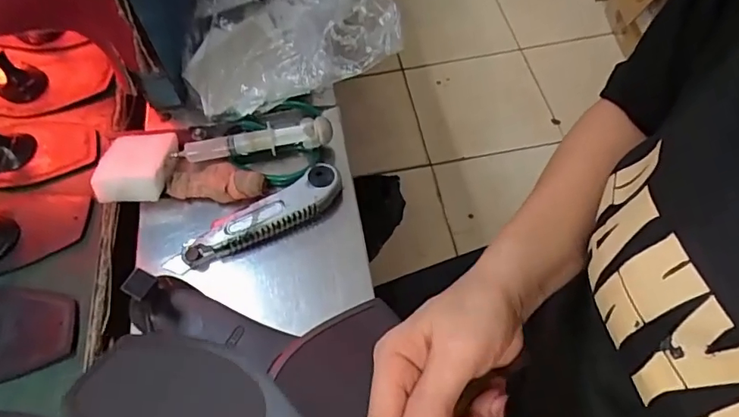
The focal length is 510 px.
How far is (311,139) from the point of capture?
18.82 inches

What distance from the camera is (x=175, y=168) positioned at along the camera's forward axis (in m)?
0.479

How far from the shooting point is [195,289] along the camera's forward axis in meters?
0.421

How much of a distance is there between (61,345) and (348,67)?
1.136ft

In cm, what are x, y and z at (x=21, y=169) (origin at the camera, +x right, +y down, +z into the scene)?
(-36.5, -4.1, 53.5)

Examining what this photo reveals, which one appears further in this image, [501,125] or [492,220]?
[501,125]

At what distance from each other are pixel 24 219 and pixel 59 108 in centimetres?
14.7

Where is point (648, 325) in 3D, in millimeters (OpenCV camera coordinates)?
(123, 51, 226)

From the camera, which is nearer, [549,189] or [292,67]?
[549,189]

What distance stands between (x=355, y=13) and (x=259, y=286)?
28.6 centimetres

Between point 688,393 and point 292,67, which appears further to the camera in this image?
point 292,67

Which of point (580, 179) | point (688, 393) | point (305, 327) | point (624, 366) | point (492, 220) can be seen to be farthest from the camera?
point (492, 220)

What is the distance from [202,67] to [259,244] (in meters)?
0.214

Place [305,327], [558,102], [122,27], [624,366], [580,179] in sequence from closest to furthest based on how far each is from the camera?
[624,366], [580,179], [305,327], [122,27], [558,102]

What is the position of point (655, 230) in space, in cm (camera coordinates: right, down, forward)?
(12.7, 1.0, 22.9)

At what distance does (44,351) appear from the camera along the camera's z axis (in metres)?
0.420

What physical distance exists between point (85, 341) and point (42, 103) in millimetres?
313

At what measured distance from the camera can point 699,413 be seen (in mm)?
205

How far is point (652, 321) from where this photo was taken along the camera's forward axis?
224 mm

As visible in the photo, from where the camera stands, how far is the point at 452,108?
1.728 m

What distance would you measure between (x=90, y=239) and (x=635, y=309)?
0.458 meters

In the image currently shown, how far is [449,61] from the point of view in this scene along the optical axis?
5.698 ft

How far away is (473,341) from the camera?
0.261 m
